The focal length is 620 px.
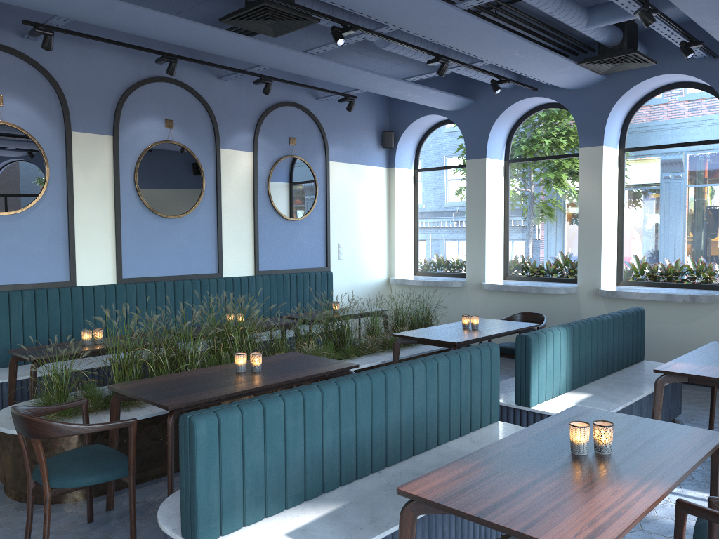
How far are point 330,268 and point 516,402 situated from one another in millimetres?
4727

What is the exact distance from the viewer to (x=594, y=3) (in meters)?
6.12

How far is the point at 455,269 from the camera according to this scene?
31.0 feet

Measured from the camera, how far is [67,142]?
607cm

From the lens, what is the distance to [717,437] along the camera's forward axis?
268cm

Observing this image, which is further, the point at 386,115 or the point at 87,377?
the point at 386,115

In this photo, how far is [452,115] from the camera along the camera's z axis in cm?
876

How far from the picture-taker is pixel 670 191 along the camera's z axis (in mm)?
7309

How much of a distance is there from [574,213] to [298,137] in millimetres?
3751

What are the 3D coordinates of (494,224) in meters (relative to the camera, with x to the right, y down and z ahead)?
(1.87, -0.62, 8.63)

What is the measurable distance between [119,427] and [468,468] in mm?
1780

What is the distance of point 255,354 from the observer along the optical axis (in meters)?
4.03

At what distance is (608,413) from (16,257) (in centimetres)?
526

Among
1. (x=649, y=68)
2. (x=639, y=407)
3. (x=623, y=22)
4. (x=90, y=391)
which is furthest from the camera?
(x=649, y=68)

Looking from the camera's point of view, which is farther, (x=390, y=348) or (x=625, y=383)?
(x=390, y=348)

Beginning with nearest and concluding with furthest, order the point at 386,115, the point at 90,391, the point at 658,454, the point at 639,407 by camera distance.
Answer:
the point at 658,454 → the point at 90,391 → the point at 639,407 → the point at 386,115

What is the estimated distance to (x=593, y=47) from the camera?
7.35 m

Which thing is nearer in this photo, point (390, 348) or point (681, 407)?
point (681, 407)

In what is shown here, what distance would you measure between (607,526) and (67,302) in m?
5.54

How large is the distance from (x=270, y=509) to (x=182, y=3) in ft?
16.9

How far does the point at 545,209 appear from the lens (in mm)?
8384

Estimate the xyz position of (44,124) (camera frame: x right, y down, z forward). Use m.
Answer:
(-3.00, -1.38, 5.94)

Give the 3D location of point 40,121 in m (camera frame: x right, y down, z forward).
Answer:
(-3.03, -1.40, 5.91)
